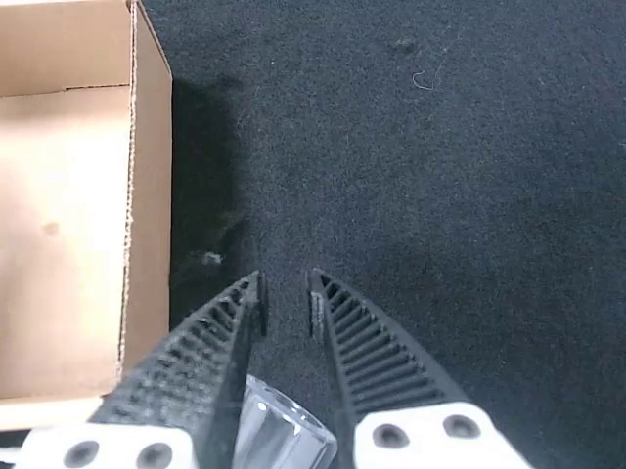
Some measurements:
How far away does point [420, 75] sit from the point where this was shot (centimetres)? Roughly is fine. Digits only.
21
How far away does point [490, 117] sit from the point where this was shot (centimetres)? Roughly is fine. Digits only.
20
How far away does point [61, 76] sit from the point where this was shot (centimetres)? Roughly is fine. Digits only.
21
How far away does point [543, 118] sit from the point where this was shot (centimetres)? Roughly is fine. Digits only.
20
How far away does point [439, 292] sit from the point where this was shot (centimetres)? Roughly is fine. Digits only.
18
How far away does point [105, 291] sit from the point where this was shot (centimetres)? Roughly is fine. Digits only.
19
